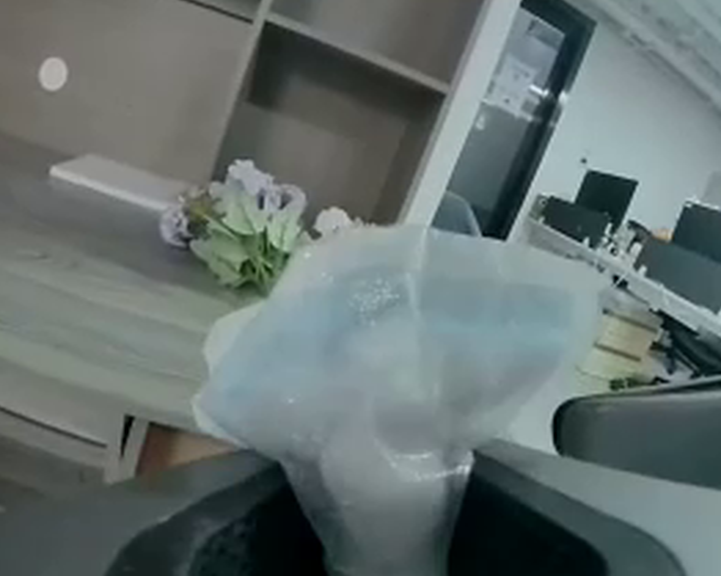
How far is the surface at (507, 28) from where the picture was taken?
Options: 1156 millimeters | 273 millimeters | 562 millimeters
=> 562 millimeters
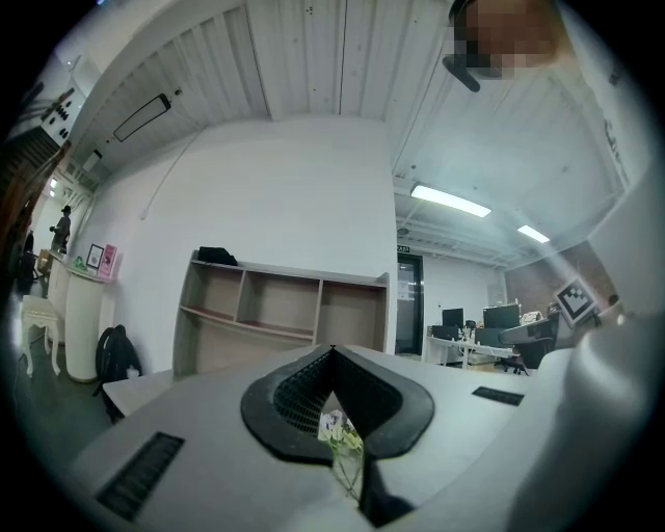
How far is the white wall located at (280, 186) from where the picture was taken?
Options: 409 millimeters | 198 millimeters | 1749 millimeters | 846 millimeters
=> 846 millimeters
